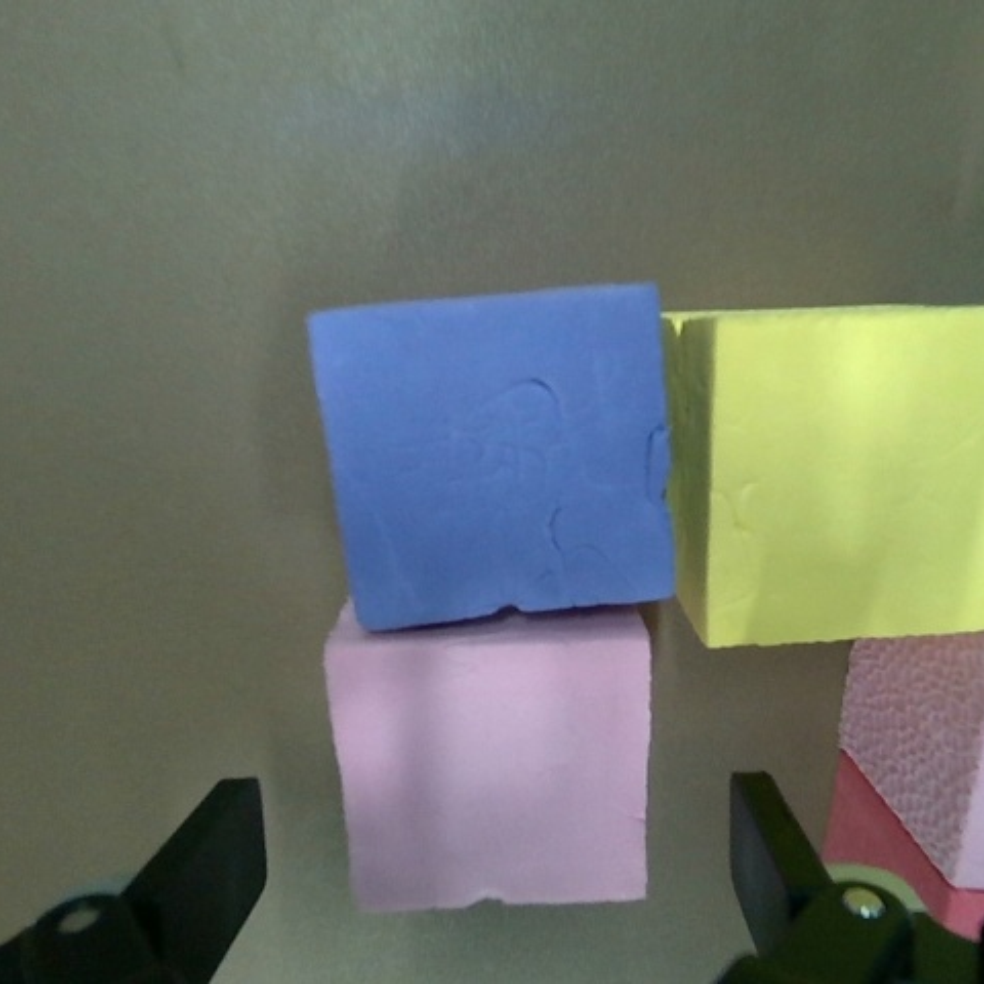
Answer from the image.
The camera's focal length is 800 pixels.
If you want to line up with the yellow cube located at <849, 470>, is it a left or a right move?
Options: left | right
right
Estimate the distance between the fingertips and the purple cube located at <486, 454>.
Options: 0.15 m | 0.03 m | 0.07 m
0.07 m
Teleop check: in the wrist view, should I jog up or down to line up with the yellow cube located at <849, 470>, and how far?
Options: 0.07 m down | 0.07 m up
0.07 m up
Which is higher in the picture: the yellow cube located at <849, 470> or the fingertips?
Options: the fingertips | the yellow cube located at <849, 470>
the yellow cube located at <849, 470>
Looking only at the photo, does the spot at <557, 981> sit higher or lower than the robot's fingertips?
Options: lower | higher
lower
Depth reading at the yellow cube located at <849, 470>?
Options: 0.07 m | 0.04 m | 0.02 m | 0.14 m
0.14 m
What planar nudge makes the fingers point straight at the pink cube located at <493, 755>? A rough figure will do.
0.00 m left, 0.01 m up.
